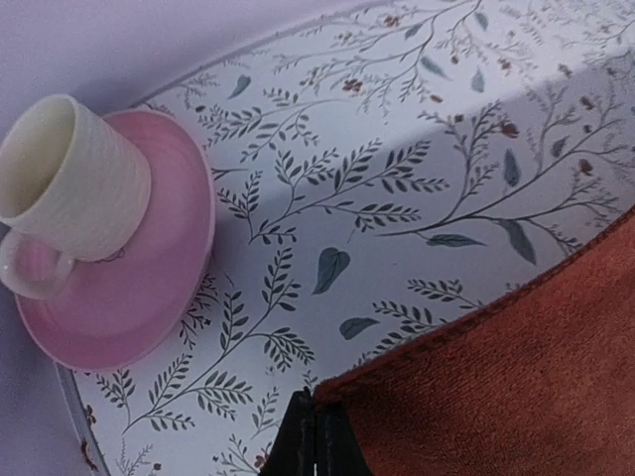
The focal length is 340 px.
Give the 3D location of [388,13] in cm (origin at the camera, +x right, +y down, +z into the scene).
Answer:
(7.0, -20.8, 26.9)

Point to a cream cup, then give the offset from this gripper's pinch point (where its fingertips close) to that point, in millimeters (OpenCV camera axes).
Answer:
(73, 178), offset (-136, -82, 63)

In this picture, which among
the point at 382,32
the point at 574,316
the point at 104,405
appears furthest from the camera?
the point at 382,32

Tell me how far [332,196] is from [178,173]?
11.2cm

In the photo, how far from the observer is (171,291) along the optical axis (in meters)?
0.205

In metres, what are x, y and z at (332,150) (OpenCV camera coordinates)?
(0.013, -0.058, 0.231)

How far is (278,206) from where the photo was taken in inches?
8.78

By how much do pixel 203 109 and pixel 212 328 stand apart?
17.2 centimetres

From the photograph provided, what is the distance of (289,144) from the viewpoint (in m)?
0.236

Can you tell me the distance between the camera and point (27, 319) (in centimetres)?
19.0

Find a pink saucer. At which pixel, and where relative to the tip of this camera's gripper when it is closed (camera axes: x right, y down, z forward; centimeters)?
[149, 288], offset (-11.3, -1.4, 11.7)

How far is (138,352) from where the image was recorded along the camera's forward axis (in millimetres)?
178

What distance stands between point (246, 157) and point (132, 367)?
17.2cm

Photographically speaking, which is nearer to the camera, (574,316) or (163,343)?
(574,316)

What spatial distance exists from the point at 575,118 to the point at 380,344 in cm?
25.0

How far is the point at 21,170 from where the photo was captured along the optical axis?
17.3cm

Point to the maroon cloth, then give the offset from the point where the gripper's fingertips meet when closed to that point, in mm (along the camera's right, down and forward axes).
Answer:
(515, 377), offset (105, 24, 52)

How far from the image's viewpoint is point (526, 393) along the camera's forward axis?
142 millimetres

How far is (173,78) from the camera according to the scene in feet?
0.892

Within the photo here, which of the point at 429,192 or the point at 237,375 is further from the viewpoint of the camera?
the point at 429,192
